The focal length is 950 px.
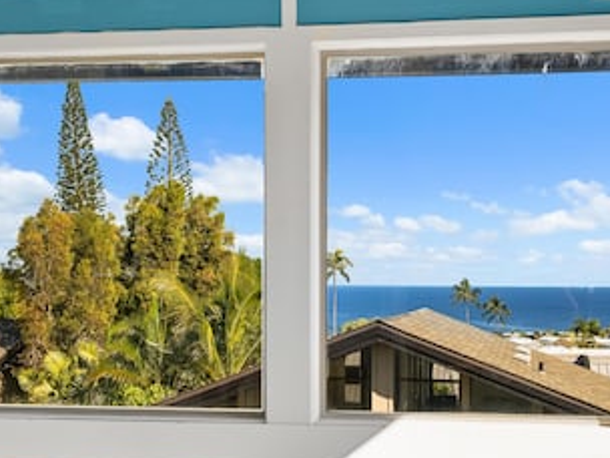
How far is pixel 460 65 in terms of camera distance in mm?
2970

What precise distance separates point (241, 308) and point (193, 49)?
32.9 inches

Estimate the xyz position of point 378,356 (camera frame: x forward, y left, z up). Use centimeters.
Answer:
(298, -23, -40)

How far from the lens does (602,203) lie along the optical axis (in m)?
2.86

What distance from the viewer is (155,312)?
123 inches

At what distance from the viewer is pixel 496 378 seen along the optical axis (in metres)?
2.92

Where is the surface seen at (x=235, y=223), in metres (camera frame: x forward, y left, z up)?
(3.07, 0.22, 0.01)

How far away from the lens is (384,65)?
3016 mm

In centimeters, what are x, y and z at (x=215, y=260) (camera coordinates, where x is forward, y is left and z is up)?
(309, 29, -10)

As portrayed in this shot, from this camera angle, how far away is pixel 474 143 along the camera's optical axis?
9.67ft

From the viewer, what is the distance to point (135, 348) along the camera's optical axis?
3.12 meters

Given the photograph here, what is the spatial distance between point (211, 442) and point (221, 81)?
116cm

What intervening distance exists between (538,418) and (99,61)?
5.99 ft

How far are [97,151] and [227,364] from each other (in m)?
0.83

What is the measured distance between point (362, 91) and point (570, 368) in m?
1.08

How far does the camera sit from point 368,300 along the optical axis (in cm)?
299

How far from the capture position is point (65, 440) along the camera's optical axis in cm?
300

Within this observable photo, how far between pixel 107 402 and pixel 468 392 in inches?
46.7
